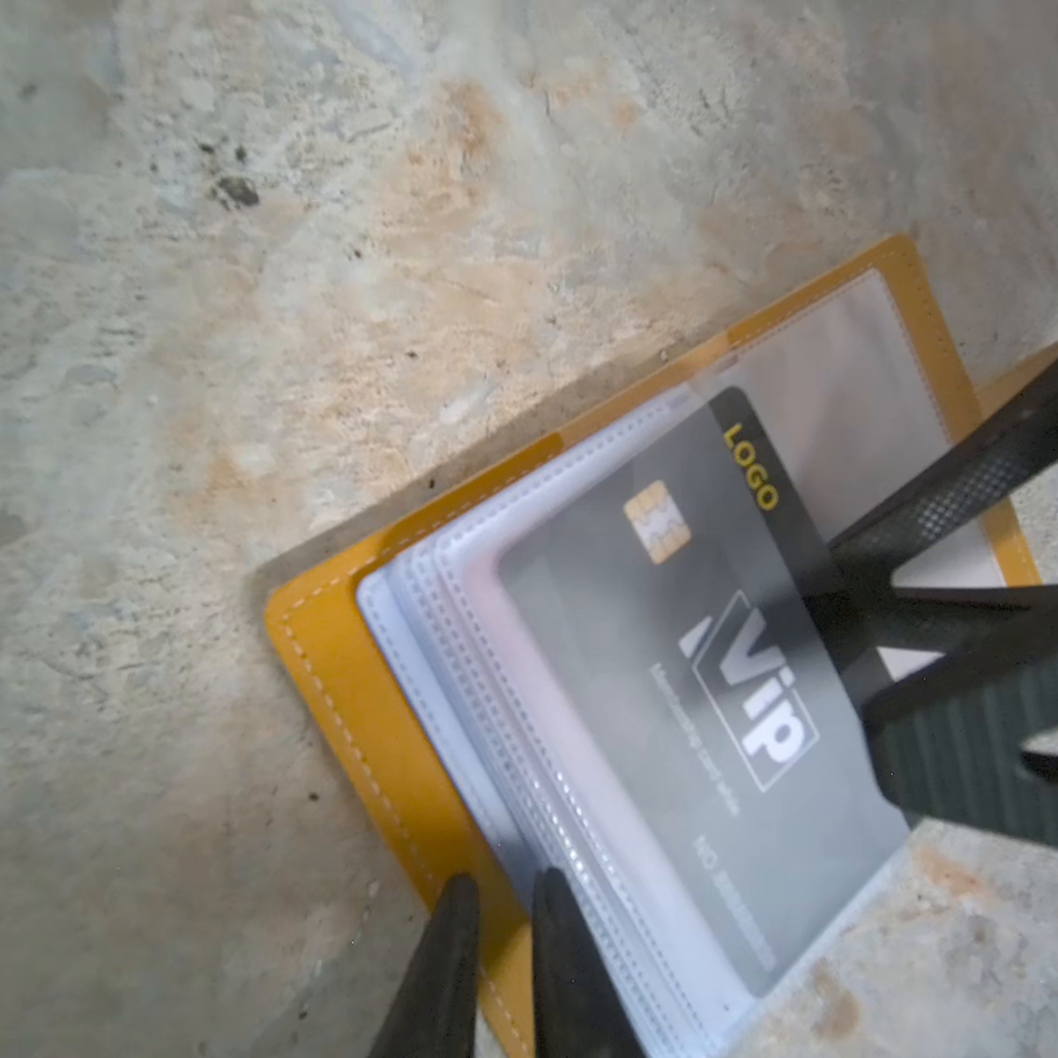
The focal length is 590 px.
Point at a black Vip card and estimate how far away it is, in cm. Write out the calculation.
Pixel: (695, 626)
Endpoints: (613, 474), (861, 885)
Size in pixels = sqrt((861 - 613)^2 + (885 - 474)^2) = 480 px
Physical size ≈ 8.5 cm
Distance from the camera = focal length * physical size / size in pixels = 590 * 8.5 / 480 = 10.4 cm
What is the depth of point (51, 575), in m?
0.084
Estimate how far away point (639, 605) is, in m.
0.097
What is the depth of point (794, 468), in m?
0.120
